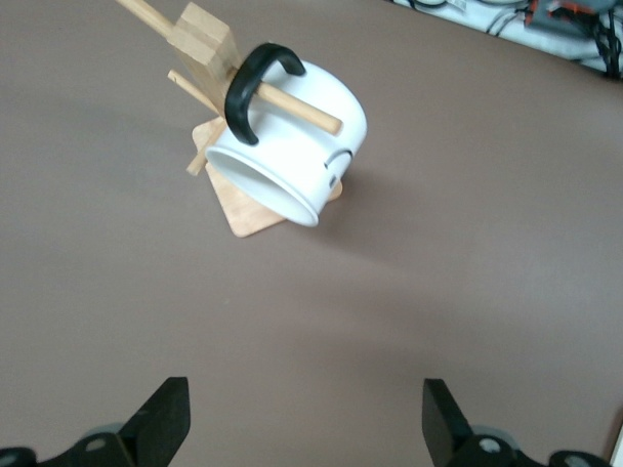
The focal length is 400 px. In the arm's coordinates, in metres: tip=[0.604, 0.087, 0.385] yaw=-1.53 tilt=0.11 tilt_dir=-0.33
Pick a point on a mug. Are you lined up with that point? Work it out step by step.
Mug: pixel (290, 166)
Spot straight below the gripper: (313, 299)
Error right in the picture: about -0.010 m
Error up in the picture: about 0.119 m
Picture right, in the arm's axes = (cos(yaw), sin(yaw)) = (cos(-1.53), sin(-1.53)) = (0.041, -0.999)
Picture up, in the arm's axes = (-sin(yaw), cos(yaw)) = (0.999, 0.041)
Move = error right * picture right + error up * picture up = -0.010 * (0.041, -0.999) + 0.119 * (0.999, 0.041) = (0.118, 0.015) m
Target = tip + move = (0.604, 0.087) + (0.118, 0.015) = (0.722, 0.102) m
Length of the move = sqrt(0.118^2 + 0.015^2) = 0.119 m
Lined up (within 0.02 m)? 0.119 >= 0.02, so no
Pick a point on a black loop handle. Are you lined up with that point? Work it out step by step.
Black loop handle: pixel (267, 53)
Spot straight below the gripper: (313, 299)
Error right in the picture: about -0.020 m
Error up in the picture: about 0.178 m
Picture right, in the arm's axes = (cos(yaw), sin(yaw)) = (cos(-1.53), sin(-1.53)) = (0.041, -0.999)
Picture up, in the arm's axes = (-sin(yaw), cos(yaw)) = (0.999, 0.041)
Move = error right * picture right + error up * picture up = -0.020 * (0.041, -0.999) + 0.178 * (0.999, 0.041) = (0.177, 0.027) m
Target = tip + move = (0.604, 0.087) + (0.177, 0.027) = (0.781, 0.114) m
Length of the move = sqrt(0.177^2 + 0.027^2) = 0.179 m
Lined up (within 0.02 m)? 0.179 >= 0.02, so no
